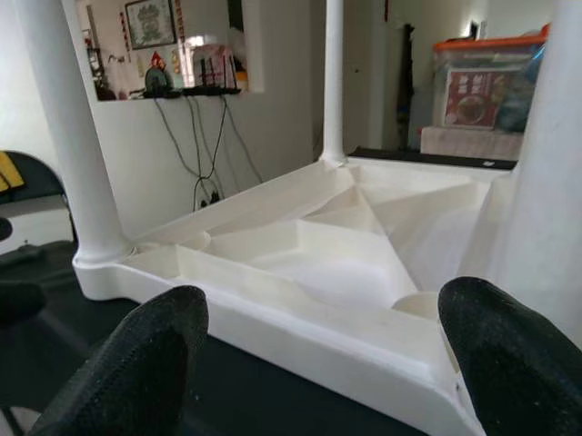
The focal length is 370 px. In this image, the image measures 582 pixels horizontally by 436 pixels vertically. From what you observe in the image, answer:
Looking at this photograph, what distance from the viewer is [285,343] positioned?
242 mm

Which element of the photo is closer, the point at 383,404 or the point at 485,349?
the point at 485,349

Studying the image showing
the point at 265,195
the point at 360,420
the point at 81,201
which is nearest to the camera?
the point at 360,420

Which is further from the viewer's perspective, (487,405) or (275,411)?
(275,411)

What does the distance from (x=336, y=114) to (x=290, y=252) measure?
362 millimetres

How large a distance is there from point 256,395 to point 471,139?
4.106ft

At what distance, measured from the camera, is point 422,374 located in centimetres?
19.8

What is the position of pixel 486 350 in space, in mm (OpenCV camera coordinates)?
(41, 29, 78)

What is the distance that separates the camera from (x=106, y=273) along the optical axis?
1.012ft

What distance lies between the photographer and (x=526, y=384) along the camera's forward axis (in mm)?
67

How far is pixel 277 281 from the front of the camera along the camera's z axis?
0.28 meters

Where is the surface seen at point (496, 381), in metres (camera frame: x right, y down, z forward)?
(0.042, 0.034, 0.075)

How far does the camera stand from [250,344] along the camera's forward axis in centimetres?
25.9

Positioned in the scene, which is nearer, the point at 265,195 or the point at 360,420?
the point at 360,420

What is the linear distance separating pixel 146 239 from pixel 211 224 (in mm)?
80

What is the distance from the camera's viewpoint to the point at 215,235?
0.38m

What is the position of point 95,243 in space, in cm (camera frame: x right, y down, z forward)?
(-16.5, 2.3, 30.6)

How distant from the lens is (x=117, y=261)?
0.31 meters

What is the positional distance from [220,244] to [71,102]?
0.587ft

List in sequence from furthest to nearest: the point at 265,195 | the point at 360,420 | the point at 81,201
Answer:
1. the point at 265,195
2. the point at 81,201
3. the point at 360,420

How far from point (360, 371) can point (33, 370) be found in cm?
25.0

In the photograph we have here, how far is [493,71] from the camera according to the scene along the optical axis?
1150mm

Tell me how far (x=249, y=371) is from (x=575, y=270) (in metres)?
0.19
